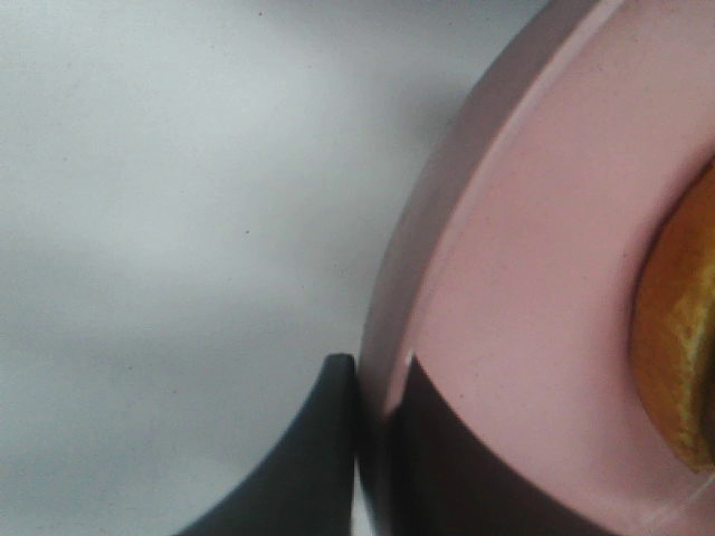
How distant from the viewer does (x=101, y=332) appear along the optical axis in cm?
19.9

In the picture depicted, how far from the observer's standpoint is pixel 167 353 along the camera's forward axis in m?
0.21

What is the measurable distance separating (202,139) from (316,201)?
52mm

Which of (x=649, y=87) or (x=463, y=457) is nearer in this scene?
(x=463, y=457)

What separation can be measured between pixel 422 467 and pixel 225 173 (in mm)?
152

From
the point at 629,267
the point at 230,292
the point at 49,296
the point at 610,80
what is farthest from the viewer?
the point at 230,292

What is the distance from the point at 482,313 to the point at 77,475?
6.75 inches

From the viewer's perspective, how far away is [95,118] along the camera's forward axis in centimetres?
17.9

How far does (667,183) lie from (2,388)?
20.8 cm

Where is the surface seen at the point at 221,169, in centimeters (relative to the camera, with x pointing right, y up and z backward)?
(-5.0, 2.9, -20.4)

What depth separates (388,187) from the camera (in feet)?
0.80

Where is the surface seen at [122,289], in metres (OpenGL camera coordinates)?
(-0.083, -0.015, -0.198)

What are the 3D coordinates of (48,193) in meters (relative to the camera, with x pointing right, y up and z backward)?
(-0.098, 0.017, -0.178)

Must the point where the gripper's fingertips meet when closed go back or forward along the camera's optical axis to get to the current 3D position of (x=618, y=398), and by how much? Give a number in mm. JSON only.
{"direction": "forward", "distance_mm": 31}

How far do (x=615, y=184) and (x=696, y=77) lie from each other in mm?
27

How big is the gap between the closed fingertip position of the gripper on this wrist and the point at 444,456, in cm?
4.3

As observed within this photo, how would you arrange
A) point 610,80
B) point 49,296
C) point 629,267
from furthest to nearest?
point 49,296, point 629,267, point 610,80

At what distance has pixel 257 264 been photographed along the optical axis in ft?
0.73

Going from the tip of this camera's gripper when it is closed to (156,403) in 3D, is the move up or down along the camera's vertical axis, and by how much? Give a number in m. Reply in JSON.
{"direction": "down", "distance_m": 0.029}

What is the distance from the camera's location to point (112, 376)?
0.675 feet

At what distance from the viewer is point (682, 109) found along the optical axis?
12.4 cm

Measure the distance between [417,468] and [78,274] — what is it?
15.4 centimetres

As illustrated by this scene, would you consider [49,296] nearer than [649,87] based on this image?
No

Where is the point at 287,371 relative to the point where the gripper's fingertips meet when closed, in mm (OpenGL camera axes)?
(-31, -23, -124)

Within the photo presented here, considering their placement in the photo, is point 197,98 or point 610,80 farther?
point 197,98

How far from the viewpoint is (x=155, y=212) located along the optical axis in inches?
7.73

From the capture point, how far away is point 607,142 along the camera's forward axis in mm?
120
